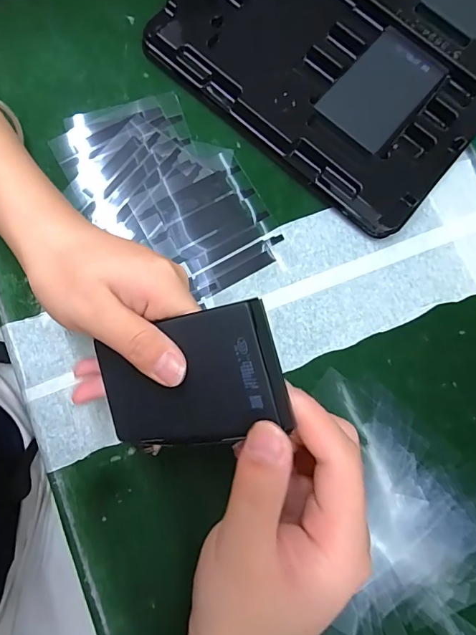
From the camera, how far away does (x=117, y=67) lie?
10.69 inches

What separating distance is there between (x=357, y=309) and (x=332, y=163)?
97 mm

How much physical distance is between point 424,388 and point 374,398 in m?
0.033

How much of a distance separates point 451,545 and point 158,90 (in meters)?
0.346

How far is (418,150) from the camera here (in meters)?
0.285

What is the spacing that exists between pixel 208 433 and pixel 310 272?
142 mm

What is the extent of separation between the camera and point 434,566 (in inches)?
10.83

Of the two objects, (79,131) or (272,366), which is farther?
(79,131)

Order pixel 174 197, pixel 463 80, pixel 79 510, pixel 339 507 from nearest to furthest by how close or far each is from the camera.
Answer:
pixel 339 507 → pixel 79 510 → pixel 174 197 → pixel 463 80

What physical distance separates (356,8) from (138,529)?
38.5cm

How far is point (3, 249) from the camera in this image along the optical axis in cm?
24.6

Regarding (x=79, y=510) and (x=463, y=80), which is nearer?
(x=79, y=510)

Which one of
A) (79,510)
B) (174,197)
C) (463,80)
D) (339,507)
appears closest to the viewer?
(339,507)

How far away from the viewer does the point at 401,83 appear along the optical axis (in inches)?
11.62

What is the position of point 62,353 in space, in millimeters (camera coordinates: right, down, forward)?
(-111, 21, 247)

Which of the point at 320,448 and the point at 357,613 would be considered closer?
the point at 320,448

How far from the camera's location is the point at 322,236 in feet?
0.946

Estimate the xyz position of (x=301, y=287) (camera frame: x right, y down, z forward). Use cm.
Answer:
(3.9, -2.2, 28.2)

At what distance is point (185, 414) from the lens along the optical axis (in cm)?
18.9

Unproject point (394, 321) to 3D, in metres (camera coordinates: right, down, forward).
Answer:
(0.099, 0.000, 0.290)

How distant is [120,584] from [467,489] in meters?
0.214

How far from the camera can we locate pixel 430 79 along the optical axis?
29.9 centimetres

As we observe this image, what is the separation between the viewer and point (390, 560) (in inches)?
10.61
